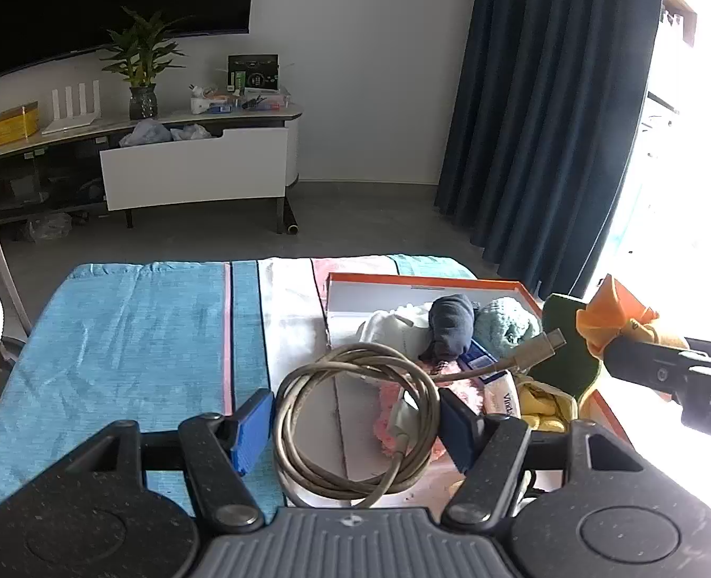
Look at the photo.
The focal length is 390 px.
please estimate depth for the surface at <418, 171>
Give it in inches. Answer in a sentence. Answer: The z-distance from the camera to the surface at <418, 171> is 67.4 inches.
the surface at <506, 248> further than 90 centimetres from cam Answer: Yes.
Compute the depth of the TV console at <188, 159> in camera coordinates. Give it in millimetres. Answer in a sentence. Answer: From the lens, the TV console at <188, 159> is about 1025 millimetres away.
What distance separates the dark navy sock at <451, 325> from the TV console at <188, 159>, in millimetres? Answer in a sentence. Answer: Measured in 3D, the distance from the dark navy sock at <451, 325> to the TV console at <188, 159> is 992 millimetres.
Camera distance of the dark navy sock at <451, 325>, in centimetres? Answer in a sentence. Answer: The dark navy sock at <451, 325> is at a depth of 31.6 centimetres.
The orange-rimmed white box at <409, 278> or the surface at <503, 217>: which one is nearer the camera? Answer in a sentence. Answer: Looking at the orange-rimmed white box at <409, 278> and the surface at <503, 217>, the camera sits closer to the orange-rimmed white box at <409, 278>.
